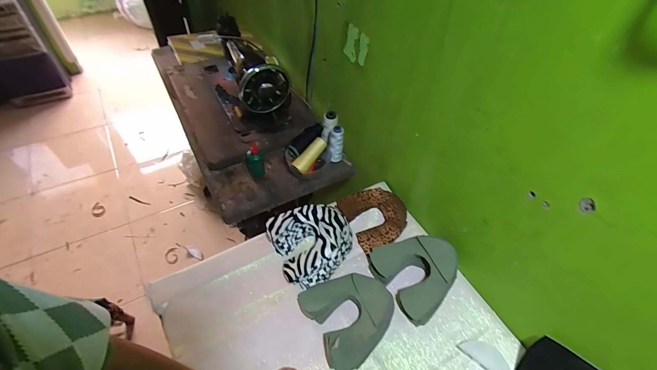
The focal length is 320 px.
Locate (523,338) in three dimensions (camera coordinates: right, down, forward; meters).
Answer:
(0.383, 0.301, 0.630)

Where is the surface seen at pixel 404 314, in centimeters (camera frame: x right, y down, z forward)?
(15.7, 26.6, 66.1)

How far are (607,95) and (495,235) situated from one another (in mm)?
315

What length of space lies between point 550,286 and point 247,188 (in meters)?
0.686

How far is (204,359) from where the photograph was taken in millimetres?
585

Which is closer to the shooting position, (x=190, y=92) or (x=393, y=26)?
(x=393, y=26)

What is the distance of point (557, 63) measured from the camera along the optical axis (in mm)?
417

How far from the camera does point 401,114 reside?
28.86 inches

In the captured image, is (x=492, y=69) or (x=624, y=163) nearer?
(x=624, y=163)

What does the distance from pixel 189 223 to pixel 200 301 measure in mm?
1025

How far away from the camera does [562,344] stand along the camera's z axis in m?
0.554

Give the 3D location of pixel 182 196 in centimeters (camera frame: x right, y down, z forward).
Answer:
(-75.8, 6.0, 166.0)

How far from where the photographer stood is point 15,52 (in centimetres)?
155.7

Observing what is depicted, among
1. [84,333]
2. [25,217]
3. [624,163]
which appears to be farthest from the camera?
[25,217]

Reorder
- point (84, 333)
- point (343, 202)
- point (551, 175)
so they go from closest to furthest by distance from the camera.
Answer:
point (84, 333), point (551, 175), point (343, 202)

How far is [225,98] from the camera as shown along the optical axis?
1025 mm

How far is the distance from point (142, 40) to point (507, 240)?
267.6 cm

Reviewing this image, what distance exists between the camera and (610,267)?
44.7 cm

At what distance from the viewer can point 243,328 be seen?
2.067 feet

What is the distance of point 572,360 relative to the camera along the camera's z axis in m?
0.548

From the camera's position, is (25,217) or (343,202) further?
(25,217)

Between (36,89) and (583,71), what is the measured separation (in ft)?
8.274

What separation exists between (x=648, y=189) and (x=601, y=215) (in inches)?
2.64
